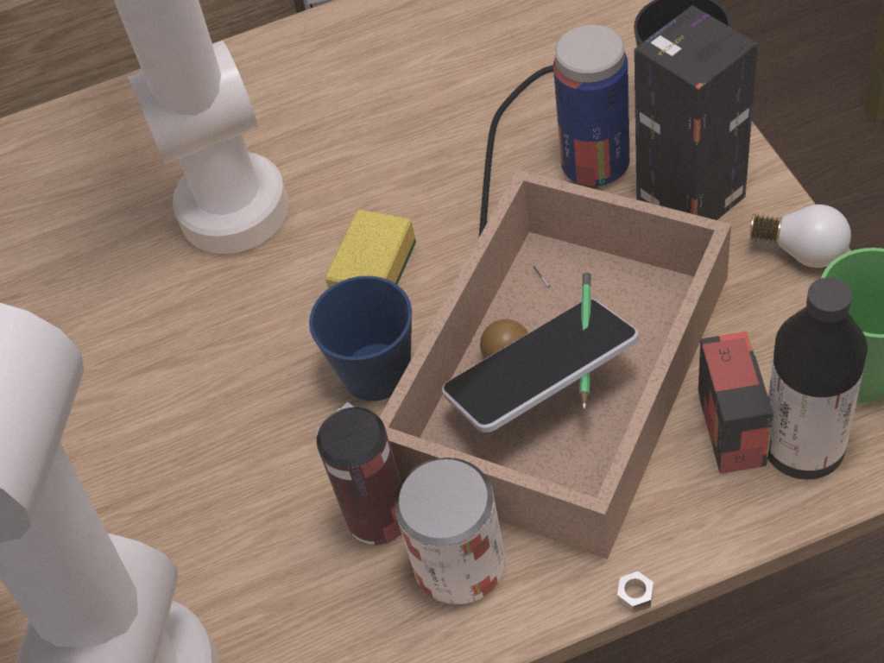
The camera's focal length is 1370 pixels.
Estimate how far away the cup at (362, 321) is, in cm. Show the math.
Real size: about 9.8 cm
Edges: (337, 283), (400, 377)
Size in pixels = sqrt((400 - 337)^2 + (377 - 283)^2) = 113 px
Depth = focal length * real size / size in pixels = 1370 * 9.8 / 113 = 118.8 cm
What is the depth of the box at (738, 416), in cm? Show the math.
Real size: about 11.3 cm
Edges: (717, 336), (753, 468)
Size in pixels = sqrt((753 - 717)^2 + (468 - 336)^2) = 137 px
Depth = focal length * real size / size in pixels = 1370 * 11.3 / 137 = 113.0 cm
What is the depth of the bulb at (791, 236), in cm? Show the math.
Real size: about 8.7 cm
Edges: (749, 236), (850, 236)
Size in pixels = 850 - 749 = 101 px
Depth = focal length * real size / size in pixels = 1370 * 8.7 / 101 = 118.0 cm
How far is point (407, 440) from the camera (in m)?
1.086
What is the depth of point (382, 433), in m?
1.025
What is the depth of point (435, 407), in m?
1.186
